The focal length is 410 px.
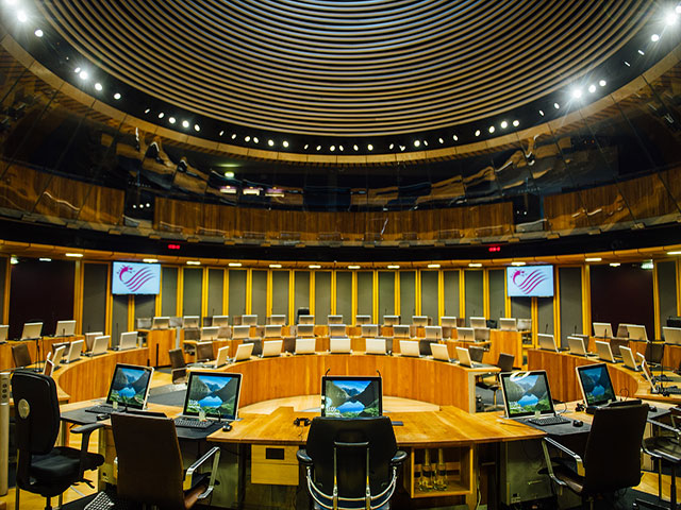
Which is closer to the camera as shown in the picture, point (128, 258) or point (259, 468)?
point (259, 468)

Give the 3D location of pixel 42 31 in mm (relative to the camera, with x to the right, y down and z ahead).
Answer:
(-5025, -3771, 6844)

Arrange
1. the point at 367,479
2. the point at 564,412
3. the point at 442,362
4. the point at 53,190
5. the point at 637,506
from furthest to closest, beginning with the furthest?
the point at 53,190 → the point at 442,362 → the point at 564,412 → the point at 637,506 → the point at 367,479

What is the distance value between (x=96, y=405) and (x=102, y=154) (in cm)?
821

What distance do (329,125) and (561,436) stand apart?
415 inches

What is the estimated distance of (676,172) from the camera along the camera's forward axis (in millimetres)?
7852

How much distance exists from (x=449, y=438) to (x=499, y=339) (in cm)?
836

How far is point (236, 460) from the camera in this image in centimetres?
350

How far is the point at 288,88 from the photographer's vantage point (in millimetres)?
10820

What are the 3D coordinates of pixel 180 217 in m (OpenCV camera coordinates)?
(-5.15, -1.21, 13.07)

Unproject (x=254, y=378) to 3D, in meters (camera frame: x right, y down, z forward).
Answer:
(-1.60, 2.32, 7.60)

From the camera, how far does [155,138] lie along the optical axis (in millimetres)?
11289

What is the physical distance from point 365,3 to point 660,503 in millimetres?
10284

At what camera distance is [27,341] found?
315 inches

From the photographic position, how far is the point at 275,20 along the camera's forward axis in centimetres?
946

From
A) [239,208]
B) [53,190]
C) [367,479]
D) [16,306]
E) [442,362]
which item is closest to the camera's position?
[367,479]

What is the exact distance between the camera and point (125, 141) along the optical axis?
34.9ft

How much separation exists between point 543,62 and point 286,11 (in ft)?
19.6

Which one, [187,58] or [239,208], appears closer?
[187,58]

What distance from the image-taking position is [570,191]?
35.9 feet

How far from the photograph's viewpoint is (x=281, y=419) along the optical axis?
3.78 metres

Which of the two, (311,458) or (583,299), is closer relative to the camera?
(311,458)

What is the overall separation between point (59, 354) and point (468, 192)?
1181cm
